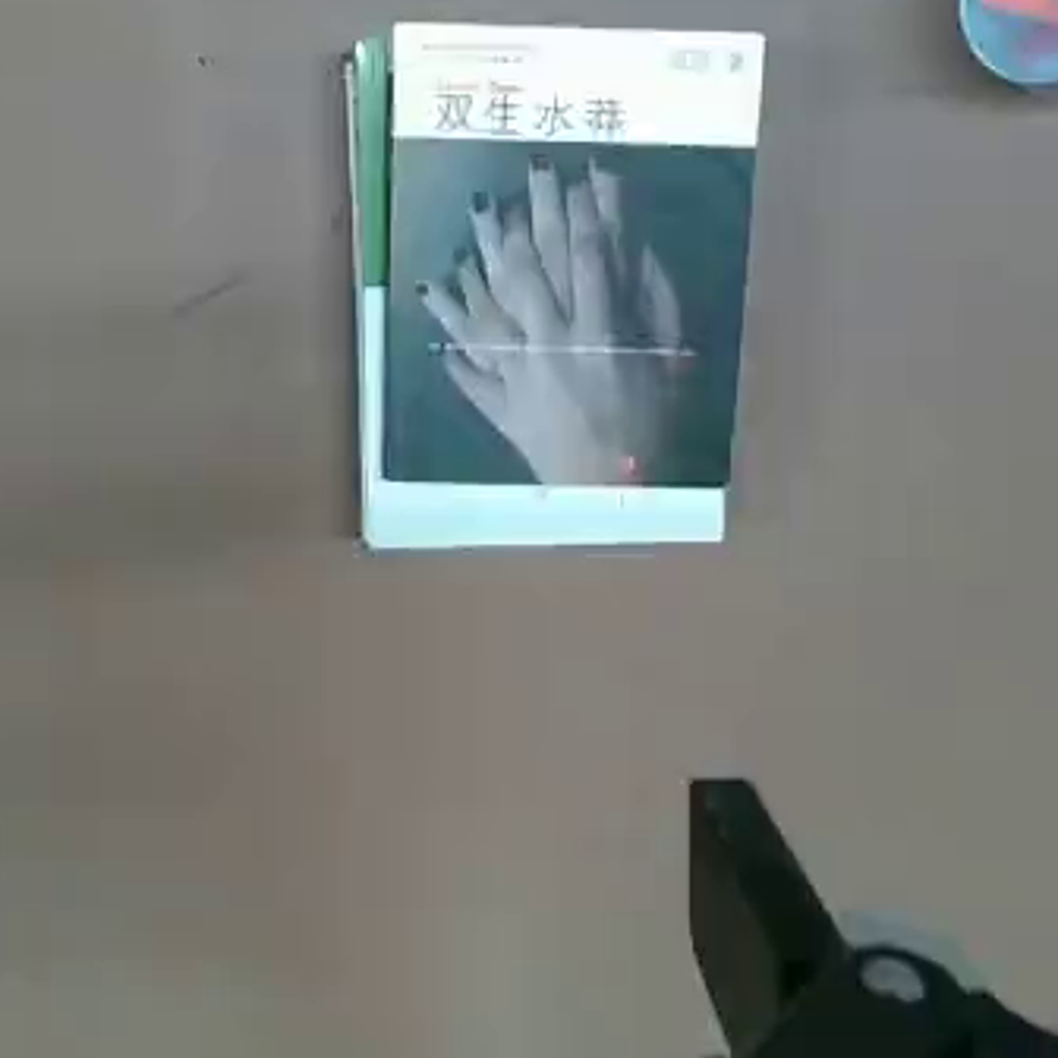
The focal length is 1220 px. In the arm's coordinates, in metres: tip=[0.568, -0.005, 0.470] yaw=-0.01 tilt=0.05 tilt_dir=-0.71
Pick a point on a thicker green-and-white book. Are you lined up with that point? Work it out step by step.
Thicker green-and-white book: pixel (369, 310)
Where the gripper would land: (359, 345)
Error right in the picture ≈ 0.005 m
Error up in the picture ≈ 0.017 m
Picture right, in the arm's axes = (cos(yaw), sin(yaw)) = (cos(-0.01), sin(-0.01)) = (1.000, -0.010)
Picture up, in the arm's axes = (-sin(yaw), cos(yaw)) = (0.010, 1.000)
Move = error right · picture right + error up · picture up = 0.005 · (1.000, -0.010) + 0.017 · (0.010, 1.000) = (0.005, 0.017) m
Goal = tip + move = (0.568, -0.005) + (0.005, 0.017) = (0.573, 0.012) m
Length of the move = √(0.005² + 0.017²) = 0.018 m
Lined up (within 0.02 m)? 0.018 < 0.02, so yes
